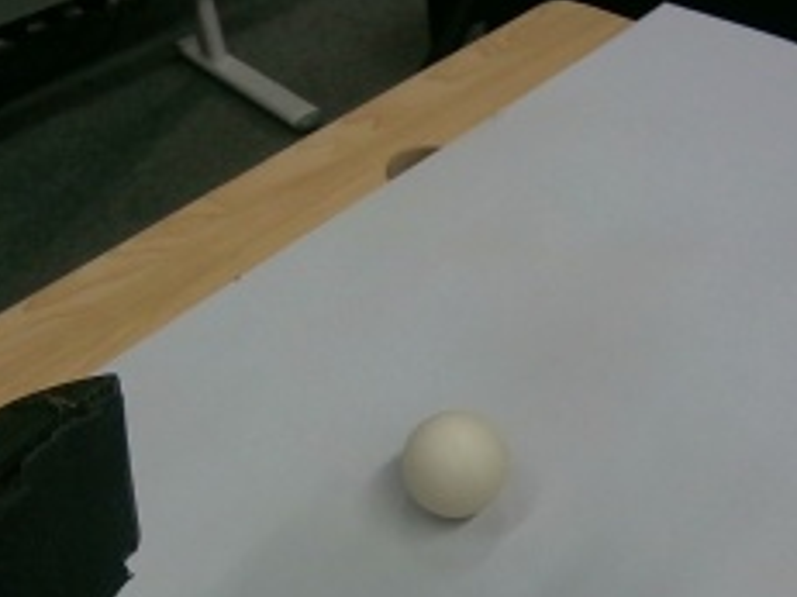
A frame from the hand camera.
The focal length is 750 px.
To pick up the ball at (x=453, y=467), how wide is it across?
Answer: 4.2 centimetres
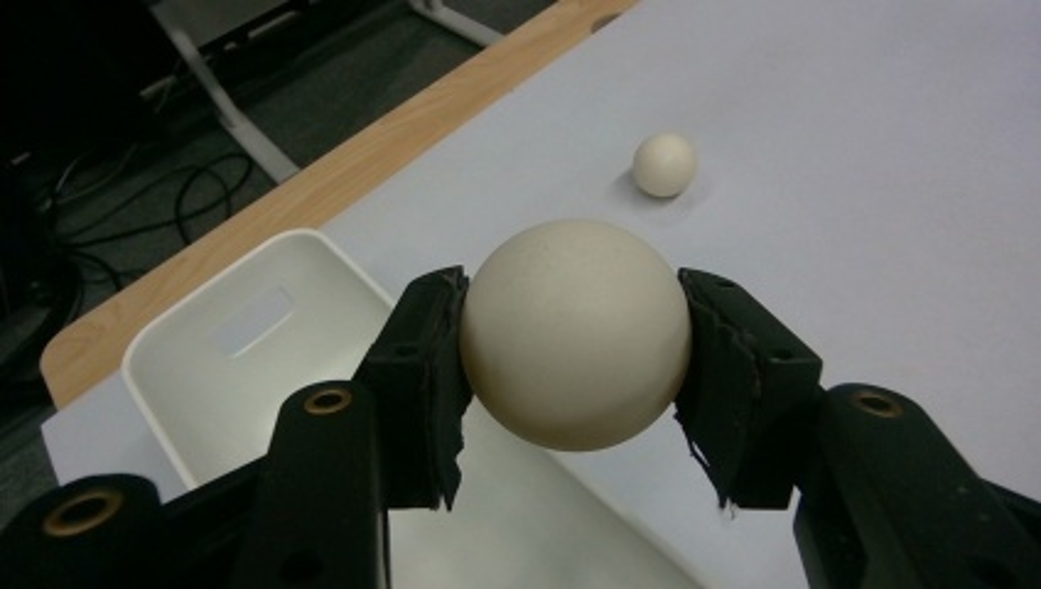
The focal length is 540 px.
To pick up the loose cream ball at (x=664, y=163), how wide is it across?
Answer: 3.9 centimetres
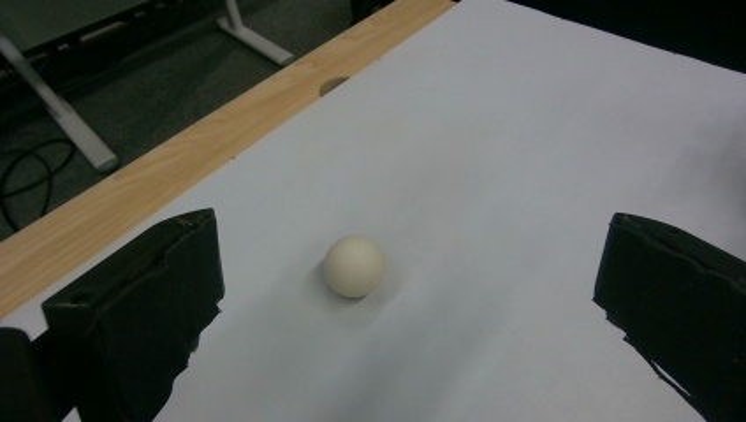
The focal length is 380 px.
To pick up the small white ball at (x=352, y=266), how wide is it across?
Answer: 4.3 centimetres
